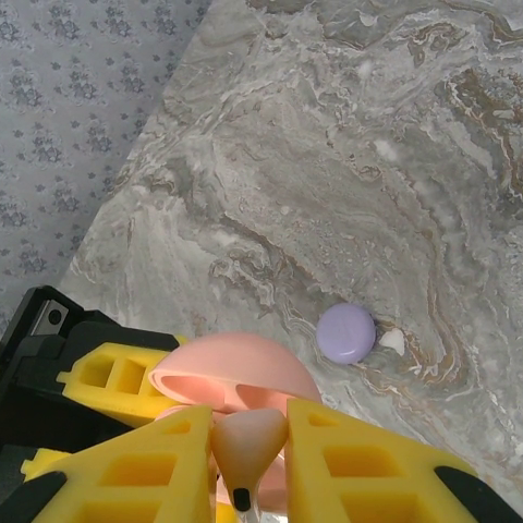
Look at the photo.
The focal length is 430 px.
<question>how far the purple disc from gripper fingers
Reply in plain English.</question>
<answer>I'd put it at 10.1 inches.</answer>
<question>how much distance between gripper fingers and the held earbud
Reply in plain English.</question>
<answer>Roughly 0.4 inches.</answer>
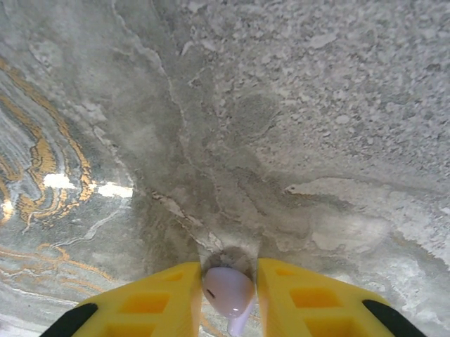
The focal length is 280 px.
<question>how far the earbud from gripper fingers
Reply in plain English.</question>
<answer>I'd put it at 0.3 inches.</answer>
